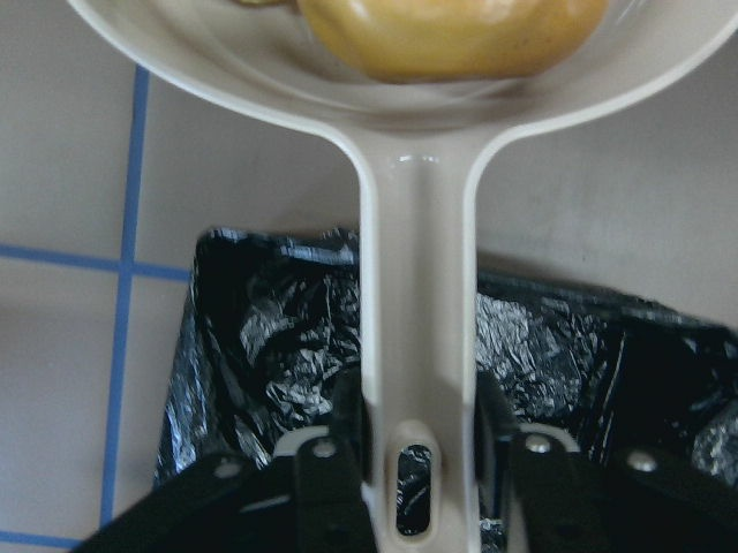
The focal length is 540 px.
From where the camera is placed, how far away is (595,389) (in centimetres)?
34.8

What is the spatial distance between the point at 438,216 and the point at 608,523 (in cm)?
8.7

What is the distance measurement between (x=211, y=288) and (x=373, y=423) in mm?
218

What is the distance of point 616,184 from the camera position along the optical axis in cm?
39.6

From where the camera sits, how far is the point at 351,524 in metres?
0.081

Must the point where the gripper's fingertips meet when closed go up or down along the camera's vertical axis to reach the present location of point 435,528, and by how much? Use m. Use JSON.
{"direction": "down", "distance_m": 0.032}

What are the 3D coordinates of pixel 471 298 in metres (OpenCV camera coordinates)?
(0.025, 0.006, 0.145)

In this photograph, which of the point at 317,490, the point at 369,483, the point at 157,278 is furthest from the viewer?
the point at 157,278

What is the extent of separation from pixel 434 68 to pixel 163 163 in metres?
0.256

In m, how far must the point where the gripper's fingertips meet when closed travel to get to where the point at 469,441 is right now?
0.022

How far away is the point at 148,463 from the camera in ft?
1.375

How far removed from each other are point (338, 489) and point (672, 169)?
15.41 inches

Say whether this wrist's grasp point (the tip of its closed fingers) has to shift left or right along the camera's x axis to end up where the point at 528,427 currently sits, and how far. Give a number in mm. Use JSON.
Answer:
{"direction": "right", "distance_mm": 23}

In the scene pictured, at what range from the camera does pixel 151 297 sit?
1.306 feet

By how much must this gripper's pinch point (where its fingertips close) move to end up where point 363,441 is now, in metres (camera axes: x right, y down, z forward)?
(-0.015, 0.006, -0.014)

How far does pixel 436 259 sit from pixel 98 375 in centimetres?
35.2

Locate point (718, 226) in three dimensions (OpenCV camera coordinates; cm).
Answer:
(25.6, -3.7, 40.4)

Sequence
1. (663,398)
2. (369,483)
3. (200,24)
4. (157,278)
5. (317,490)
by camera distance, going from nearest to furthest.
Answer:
(317,490), (369,483), (200,24), (663,398), (157,278)

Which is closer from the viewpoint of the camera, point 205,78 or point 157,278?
point 205,78

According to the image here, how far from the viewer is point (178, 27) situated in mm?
181

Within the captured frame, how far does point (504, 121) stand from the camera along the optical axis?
0.534ft

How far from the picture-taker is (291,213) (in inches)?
15.44

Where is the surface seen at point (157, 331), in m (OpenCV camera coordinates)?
(-0.165, 0.041, 0.402)

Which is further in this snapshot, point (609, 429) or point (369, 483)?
point (609, 429)

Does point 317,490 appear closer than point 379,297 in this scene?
Yes

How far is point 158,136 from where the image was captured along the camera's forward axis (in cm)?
38.0

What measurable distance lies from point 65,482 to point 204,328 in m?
0.206
